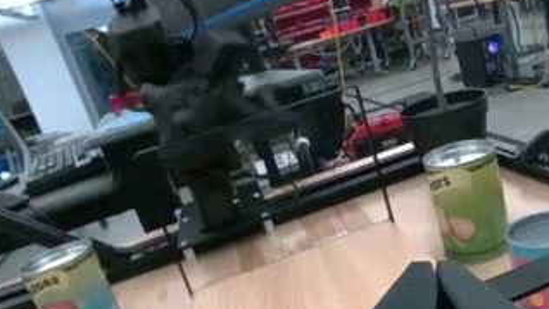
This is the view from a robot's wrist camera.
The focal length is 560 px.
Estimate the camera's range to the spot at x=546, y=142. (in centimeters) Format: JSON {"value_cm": 65.0}
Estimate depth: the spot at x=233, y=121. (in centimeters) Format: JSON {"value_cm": 64.7}
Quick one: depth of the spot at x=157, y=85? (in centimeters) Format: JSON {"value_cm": 66.4}
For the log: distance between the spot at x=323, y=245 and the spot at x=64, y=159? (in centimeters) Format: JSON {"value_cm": 96.7}
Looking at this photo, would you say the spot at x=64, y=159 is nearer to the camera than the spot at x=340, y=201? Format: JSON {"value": false}
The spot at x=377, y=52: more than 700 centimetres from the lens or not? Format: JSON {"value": false}
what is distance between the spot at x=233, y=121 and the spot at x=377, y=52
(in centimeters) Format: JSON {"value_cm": 331.3}
